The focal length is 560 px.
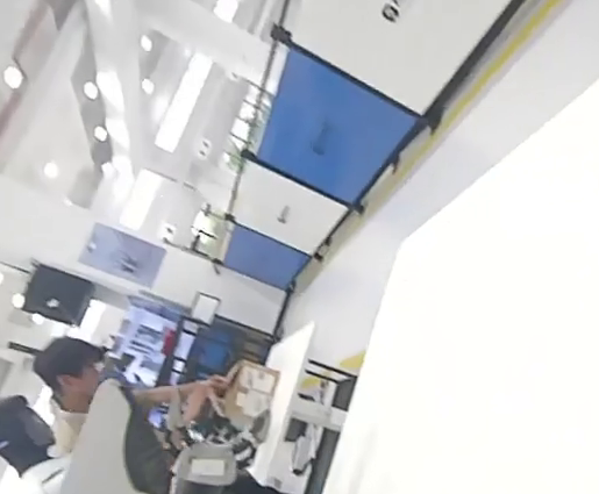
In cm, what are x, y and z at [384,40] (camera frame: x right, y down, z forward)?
(50.6, -106.5, 300.3)

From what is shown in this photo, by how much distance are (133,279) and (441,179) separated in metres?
3.742

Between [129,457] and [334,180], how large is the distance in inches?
161.89

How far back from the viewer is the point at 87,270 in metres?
5.607

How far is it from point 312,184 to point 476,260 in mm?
3706

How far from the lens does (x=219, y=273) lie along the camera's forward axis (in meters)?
5.819

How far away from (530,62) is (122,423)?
257.0cm

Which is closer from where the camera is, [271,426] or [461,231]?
[461,231]

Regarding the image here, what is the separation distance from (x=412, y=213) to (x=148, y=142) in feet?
13.405

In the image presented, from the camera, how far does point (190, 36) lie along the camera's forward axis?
19.766 ft

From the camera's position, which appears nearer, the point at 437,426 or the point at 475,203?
the point at 437,426

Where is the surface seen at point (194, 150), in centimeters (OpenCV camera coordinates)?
(-99.0, -97.2, 633.8)

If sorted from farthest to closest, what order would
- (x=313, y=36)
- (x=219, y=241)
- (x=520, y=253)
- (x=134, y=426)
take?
1. (x=219, y=241)
2. (x=313, y=36)
3. (x=520, y=253)
4. (x=134, y=426)

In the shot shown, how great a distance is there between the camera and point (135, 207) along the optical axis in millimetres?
6203

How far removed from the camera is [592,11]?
6.355 ft

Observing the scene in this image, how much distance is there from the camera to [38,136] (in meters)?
6.282

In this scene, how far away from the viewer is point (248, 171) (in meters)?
4.454

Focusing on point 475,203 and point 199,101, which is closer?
point 475,203

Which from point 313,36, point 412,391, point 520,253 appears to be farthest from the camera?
point 313,36

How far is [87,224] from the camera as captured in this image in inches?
226.47

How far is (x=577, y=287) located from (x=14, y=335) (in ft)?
22.270

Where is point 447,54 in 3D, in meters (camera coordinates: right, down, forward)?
(0.826, -0.996, 2.907)

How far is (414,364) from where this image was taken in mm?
670
